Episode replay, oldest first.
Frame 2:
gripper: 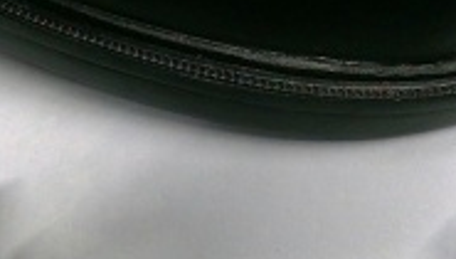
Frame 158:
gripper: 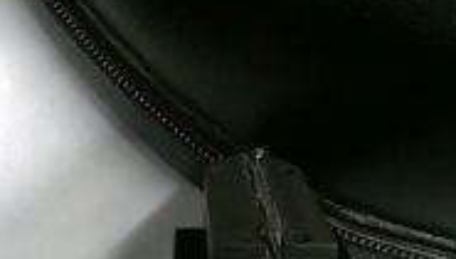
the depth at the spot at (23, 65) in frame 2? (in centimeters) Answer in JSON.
{"estimate_cm": 12.7}
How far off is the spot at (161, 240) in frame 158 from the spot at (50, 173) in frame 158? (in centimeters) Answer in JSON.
{"estimate_cm": 3.4}
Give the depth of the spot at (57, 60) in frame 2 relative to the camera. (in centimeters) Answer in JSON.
{"estimate_cm": 10.9}
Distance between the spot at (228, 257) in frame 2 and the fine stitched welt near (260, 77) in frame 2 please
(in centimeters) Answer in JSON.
{"estimate_cm": 3.7}
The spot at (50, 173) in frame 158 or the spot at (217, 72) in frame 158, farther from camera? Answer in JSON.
{"estimate": "spot at (50, 173) in frame 158"}
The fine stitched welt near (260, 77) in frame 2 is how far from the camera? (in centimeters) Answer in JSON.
{"estimate_cm": 10.0}
